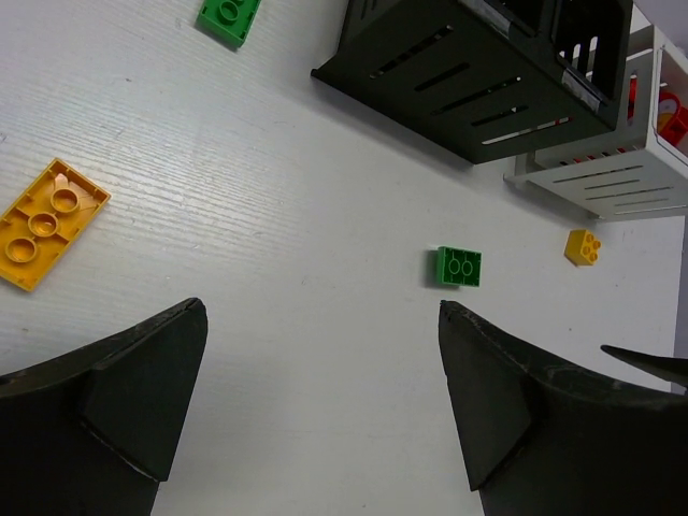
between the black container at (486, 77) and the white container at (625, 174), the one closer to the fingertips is the black container.
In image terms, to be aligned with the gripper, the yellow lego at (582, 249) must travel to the left.
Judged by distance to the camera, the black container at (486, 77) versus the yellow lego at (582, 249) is closer.
